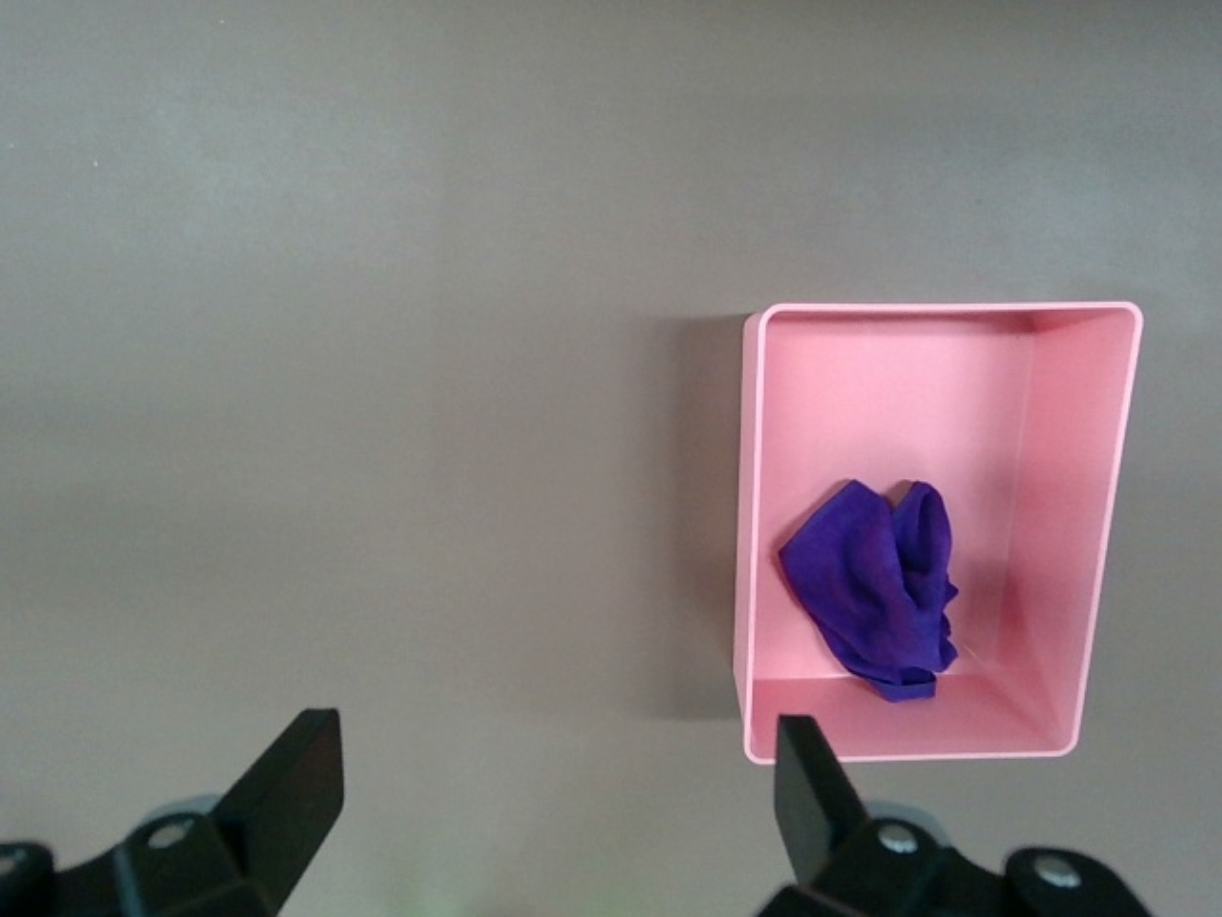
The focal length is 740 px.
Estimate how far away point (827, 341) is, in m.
0.56
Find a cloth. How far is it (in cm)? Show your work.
Position in the image: (863, 564)
Endpoints: (857, 481), (883, 695)
Size in pixels = √((883 − 857)² + (695 − 481)²) = 216 px
Real size ≈ 17.4 cm
Distance from the camera = focal length × real size / size in pixels = 740 × 17.4 / 216 = 59.6 cm
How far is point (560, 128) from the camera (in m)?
0.52
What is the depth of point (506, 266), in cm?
54.0
